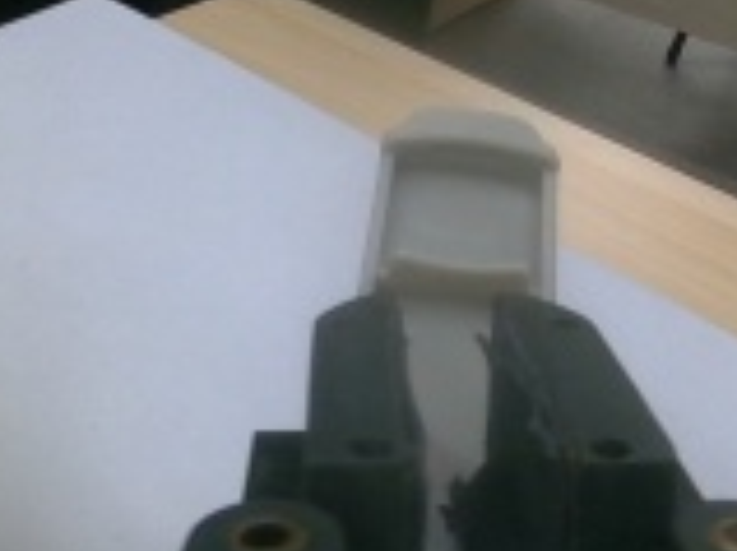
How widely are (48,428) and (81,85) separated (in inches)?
7.39

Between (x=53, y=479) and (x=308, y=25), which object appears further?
(x=308, y=25)

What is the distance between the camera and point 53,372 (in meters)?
0.283

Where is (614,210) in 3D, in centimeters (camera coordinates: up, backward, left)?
(2.5, -39.5, -9.5)

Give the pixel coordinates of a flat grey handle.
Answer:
(465, 219)

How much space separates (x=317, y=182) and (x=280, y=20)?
180 millimetres

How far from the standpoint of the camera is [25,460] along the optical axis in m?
0.258

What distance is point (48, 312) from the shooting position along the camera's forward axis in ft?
0.992

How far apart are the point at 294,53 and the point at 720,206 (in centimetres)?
20.9

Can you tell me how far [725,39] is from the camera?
1391 millimetres

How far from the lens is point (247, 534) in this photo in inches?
2.86

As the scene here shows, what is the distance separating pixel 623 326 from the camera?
308mm

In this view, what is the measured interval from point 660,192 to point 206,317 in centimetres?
19.9

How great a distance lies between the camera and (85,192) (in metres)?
0.351

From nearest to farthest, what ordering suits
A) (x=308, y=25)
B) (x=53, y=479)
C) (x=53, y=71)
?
(x=53, y=479) < (x=53, y=71) < (x=308, y=25)

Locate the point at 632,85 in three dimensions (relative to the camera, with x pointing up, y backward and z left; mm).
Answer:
(339, -1822, -472)

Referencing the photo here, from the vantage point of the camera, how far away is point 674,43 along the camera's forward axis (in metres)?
1.929
